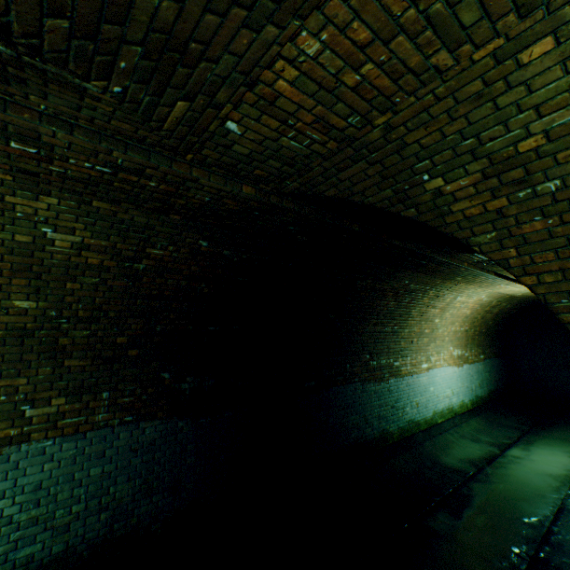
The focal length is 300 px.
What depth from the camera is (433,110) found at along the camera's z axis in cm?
189

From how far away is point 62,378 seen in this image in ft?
12.3

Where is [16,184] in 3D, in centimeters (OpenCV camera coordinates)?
(-227, -85, 256)

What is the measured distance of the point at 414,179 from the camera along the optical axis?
7.88 ft

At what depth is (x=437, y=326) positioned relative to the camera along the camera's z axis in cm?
980

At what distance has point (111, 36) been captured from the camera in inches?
46.4

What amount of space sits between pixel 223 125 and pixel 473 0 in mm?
1450

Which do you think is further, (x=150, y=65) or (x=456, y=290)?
(x=456, y=290)

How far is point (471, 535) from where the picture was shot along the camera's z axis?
5.13m

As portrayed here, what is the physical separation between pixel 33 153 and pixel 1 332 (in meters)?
2.37

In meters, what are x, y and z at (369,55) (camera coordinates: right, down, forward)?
(0.45, -1.20, 1.55)

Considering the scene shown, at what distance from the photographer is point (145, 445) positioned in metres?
4.25

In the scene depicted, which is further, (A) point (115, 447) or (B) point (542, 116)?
(A) point (115, 447)

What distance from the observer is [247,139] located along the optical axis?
7.11ft

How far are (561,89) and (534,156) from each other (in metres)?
0.42

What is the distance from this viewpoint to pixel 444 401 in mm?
9921

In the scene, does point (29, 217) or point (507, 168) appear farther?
point (29, 217)

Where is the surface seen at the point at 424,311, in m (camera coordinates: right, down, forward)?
(4.12, 0.77, 8.76)

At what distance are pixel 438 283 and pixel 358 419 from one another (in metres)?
3.98

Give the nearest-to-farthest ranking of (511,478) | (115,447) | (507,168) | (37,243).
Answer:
(507,168) → (37,243) → (115,447) → (511,478)

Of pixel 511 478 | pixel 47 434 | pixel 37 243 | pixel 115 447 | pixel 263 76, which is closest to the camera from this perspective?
pixel 263 76

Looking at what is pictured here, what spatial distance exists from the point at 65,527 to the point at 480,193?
5631mm

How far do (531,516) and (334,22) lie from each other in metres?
8.30
